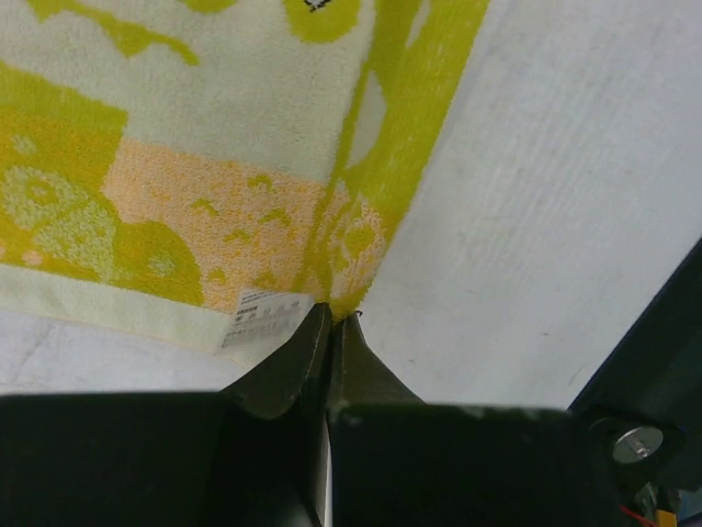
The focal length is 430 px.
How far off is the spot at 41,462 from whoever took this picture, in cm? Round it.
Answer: 3
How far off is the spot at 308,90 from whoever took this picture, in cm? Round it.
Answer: 14
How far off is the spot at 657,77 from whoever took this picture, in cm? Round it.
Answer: 16
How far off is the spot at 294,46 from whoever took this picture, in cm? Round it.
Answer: 13
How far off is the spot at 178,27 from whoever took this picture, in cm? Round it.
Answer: 13
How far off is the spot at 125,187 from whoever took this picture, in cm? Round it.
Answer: 15
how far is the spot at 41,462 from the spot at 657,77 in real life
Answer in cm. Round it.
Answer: 20
